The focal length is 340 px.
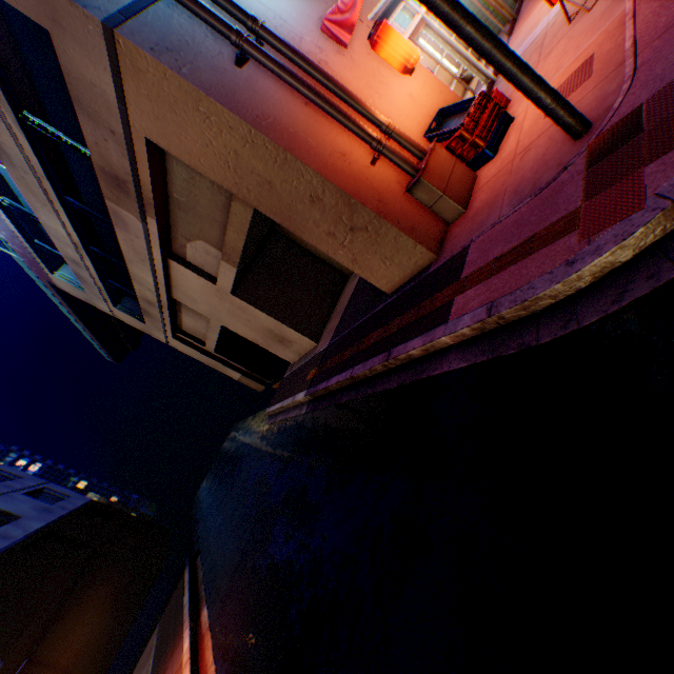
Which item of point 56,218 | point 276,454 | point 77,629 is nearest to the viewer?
point 276,454

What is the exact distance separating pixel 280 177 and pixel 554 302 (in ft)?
14.9

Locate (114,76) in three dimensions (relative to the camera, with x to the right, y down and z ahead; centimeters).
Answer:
(-344, -402, 520)

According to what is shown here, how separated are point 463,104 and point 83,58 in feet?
20.4

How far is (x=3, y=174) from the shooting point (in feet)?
35.3

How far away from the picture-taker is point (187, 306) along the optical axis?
14102 mm

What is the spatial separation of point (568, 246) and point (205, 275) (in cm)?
994

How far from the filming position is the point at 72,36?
490cm

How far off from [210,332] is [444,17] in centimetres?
1373

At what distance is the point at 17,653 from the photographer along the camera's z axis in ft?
34.8

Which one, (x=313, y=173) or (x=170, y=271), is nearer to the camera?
(x=313, y=173)

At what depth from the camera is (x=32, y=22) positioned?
5.73 metres

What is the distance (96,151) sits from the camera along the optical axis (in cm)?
690

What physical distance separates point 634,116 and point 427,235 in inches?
116

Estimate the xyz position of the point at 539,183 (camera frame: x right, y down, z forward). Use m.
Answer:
(2.45, -1.85, 4.07)

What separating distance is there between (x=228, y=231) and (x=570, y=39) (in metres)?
7.32

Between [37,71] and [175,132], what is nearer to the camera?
[175,132]

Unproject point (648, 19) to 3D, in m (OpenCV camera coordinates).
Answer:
(3.54, -3.61, 3.83)

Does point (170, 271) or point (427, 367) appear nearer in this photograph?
point (427, 367)

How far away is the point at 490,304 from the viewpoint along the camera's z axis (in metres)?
3.65

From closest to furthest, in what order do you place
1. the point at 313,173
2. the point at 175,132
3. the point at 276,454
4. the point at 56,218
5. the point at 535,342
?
the point at 535,342
the point at 313,173
the point at 175,132
the point at 276,454
the point at 56,218

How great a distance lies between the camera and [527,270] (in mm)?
3398

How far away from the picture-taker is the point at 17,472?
2184 centimetres
